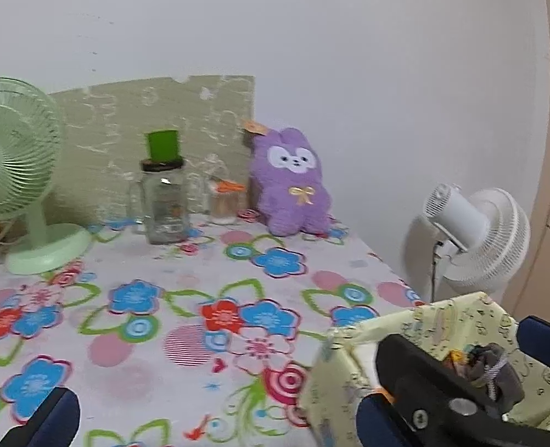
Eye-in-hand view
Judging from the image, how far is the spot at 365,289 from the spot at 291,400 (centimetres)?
22.7

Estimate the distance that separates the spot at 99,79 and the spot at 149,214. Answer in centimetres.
29.1

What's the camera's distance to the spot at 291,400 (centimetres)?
27.5

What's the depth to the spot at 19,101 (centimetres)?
33.0

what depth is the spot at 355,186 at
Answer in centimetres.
79.0

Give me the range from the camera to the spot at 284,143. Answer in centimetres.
64.4

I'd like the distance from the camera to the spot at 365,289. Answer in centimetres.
46.1

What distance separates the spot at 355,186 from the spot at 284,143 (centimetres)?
23.3

